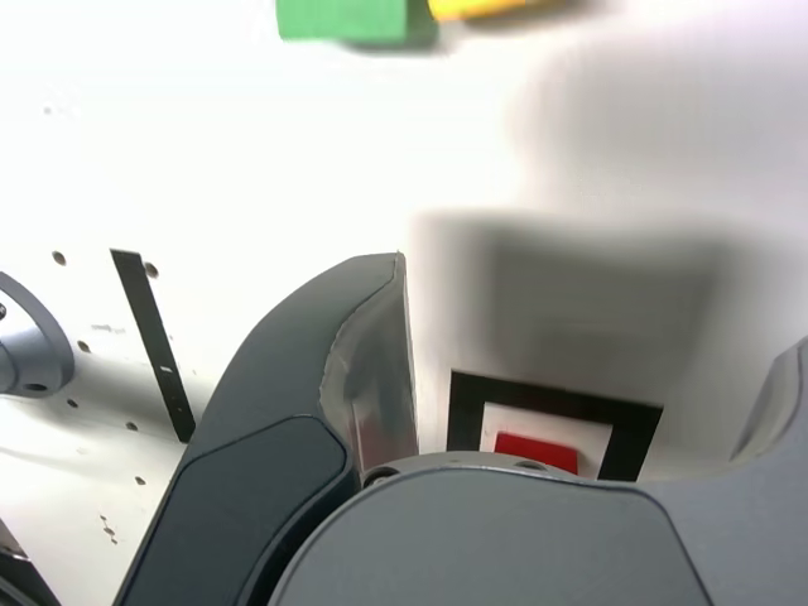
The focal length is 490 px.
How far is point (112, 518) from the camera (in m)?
0.44
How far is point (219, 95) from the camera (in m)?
0.20
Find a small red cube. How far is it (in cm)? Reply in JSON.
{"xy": [537, 451], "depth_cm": 25.0}
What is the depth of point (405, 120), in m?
0.19
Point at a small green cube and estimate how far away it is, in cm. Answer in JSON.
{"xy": [345, 19], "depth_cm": 13.8}
